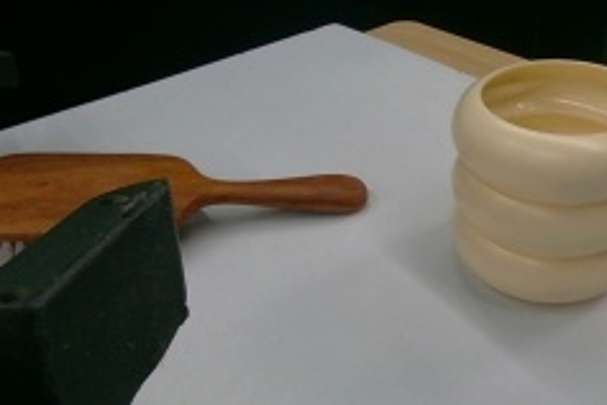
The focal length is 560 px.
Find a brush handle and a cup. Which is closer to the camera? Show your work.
Brush handle: at (316, 193), depth ≈ 35.6 cm
Cup: at (580, 170), depth ≈ 23.7 cm
Depths: 23.7 < 35.6
Closer: cup
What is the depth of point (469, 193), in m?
0.280
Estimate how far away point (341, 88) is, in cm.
51.3
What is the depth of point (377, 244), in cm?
34.0
